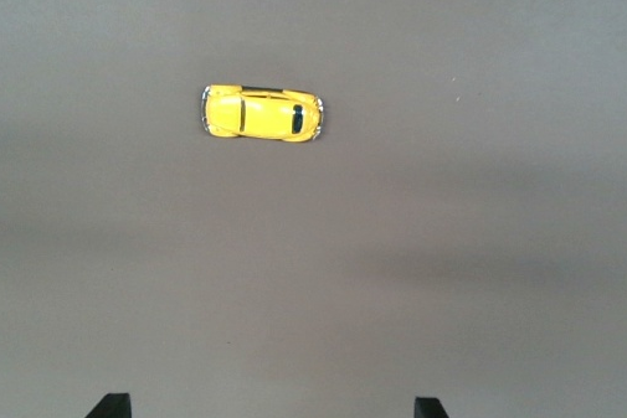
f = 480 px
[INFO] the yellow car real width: 4 centimetres
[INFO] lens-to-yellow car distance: 42 centimetres
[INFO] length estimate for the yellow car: 11 centimetres
